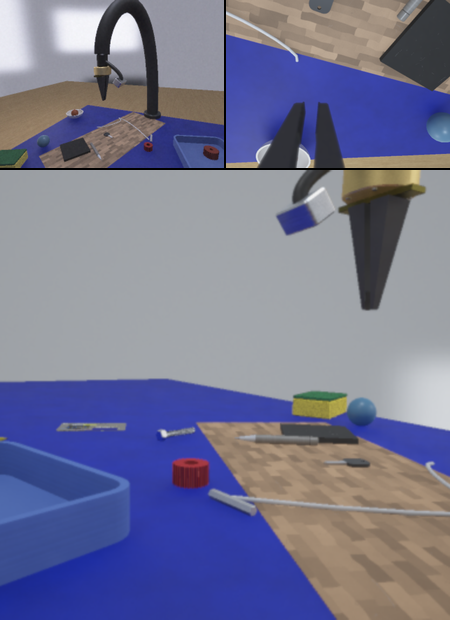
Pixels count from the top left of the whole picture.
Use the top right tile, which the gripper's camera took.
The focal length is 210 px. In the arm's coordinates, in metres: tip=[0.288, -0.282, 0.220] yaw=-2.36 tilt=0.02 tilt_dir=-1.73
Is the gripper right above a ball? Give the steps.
Ball: pixel (443, 127)
Spot straight below the gripper: (322, 7)
Gap right in the image ~ 0.160 m
Gap up in the image ~ -0.152 m
Image right, in the arm's axes = (cos(yaw), sin(yaw)) = (cos(-2.36), sin(-2.36)) = (-0.710, -0.704)
Image up, in the arm's axes = (-sin(yaw), cos(yaw)) = (0.704, -0.710)
Move = gap right * image right + gap up * image up = 0.160 * (-0.710, -0.704) + (-0.152) * (0.704, -0.710) = (-0.221, -0.005) m
New position = tip + move = (0.288, -0.282) + (-0.221, -0.005) = (0.067, -0.287) m
Length of the move = sqrt((-0.221)**2 + (-0.005)**2) = 0.221 m
Lined up (within 0.02 m)? 0.221 >= 0.02, so no
